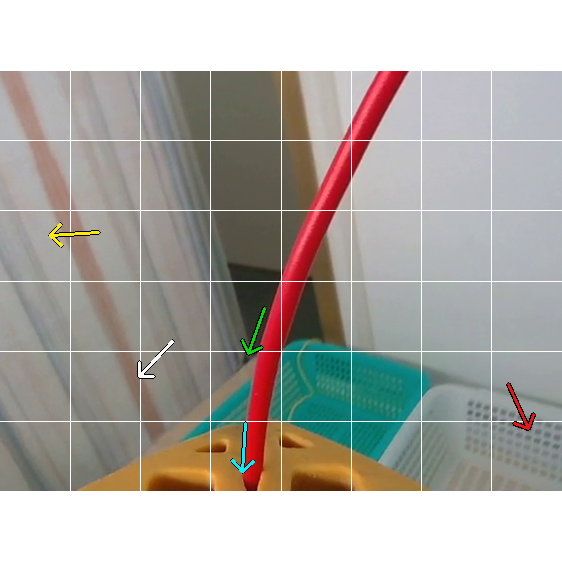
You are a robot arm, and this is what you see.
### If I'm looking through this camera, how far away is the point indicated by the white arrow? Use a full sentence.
From where the picture was taken, the point indicated by the white arrow is about 87.8 centimetres away.

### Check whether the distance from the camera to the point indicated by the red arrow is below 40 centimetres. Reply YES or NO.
NO.

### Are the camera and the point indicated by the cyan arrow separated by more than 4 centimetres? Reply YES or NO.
YES.

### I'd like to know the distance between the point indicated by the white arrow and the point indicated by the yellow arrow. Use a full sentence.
The Euclidean distance from the point indicated by the white arrow to the point indicated by the yellow arrow measures 32.2 centimetres.

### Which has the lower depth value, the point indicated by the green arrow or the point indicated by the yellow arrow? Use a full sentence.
In this photo, of the point indicated by the green arrow and the point indicated by the yellow arrow, the one closer to the camera is the point indicated by the yellow arrow.

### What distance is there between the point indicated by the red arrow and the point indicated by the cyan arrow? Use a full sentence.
The point indicated by the red arrow and the point indicated by the cyan arrow are 65.9 centimetres apart.

